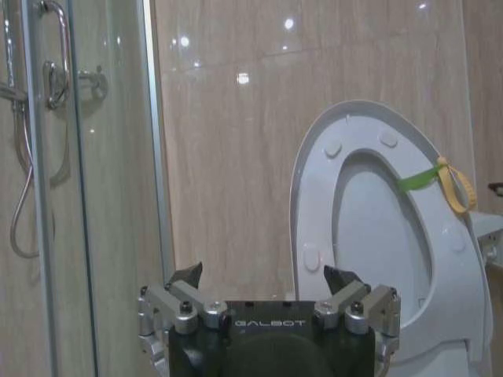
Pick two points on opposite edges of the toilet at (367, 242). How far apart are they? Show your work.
Physical size ≈ 35.8 cm
Endpoints: (291, 249), (472, 234)
Size in pixels = √((472 − 291)² + (249 − 234)²) = 182 px
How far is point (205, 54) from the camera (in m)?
0.88
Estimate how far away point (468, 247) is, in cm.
49.7
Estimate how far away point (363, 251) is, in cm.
58.4
